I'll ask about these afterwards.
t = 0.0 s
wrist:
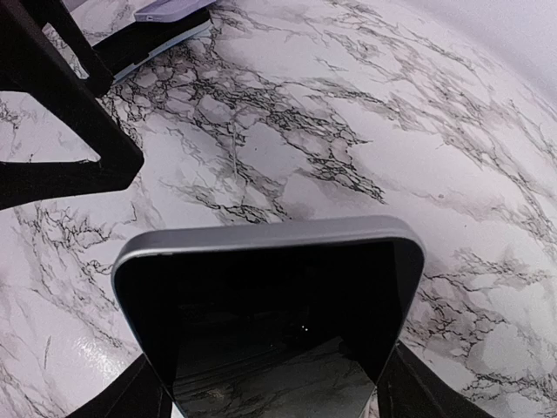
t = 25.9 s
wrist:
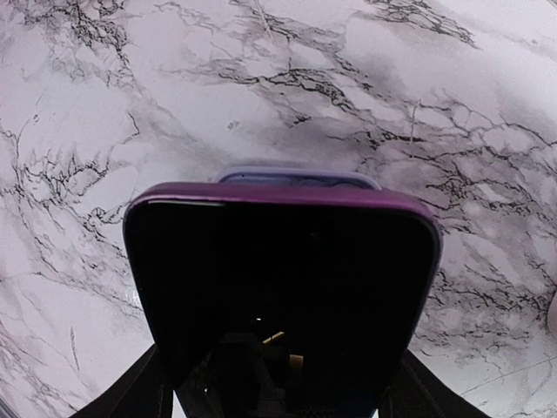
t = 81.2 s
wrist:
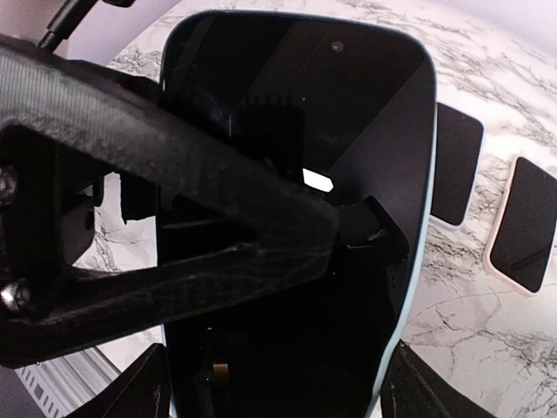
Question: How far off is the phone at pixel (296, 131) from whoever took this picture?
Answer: ~7.4 centimetres

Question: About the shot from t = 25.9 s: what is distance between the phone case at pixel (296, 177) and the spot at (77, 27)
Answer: ~19.1 centimetres

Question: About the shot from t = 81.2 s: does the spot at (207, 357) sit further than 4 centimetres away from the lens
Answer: yes

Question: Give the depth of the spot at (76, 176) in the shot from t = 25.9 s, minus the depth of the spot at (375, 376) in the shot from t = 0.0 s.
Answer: 6.3 centimetres

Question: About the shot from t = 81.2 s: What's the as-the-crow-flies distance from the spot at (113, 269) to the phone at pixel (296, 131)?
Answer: ~29.0 centimetres

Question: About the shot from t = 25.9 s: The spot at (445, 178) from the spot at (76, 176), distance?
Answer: ~19.4 centimetres

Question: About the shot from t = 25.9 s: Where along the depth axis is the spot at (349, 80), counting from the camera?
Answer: ~13.2 centimetres

